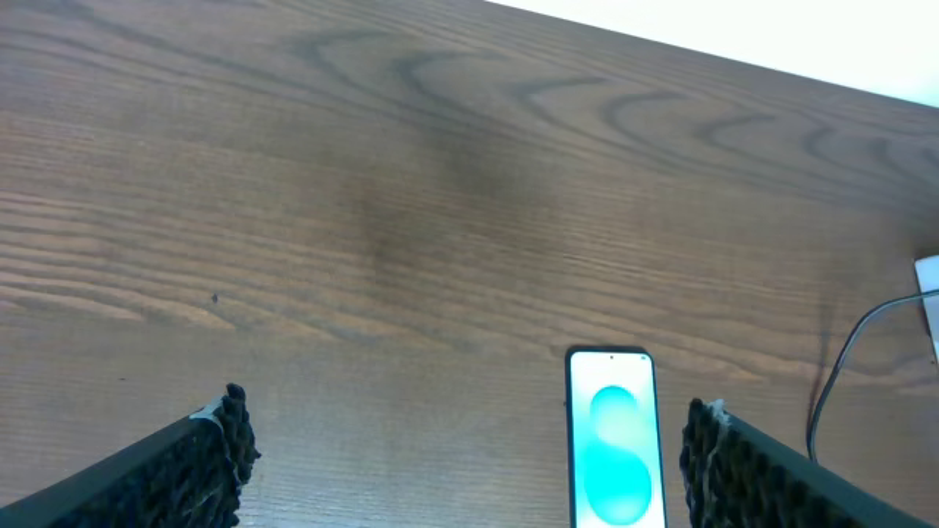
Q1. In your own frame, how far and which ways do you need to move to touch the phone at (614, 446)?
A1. right by 110 mm; down by 219 mm; forward by 200 mm

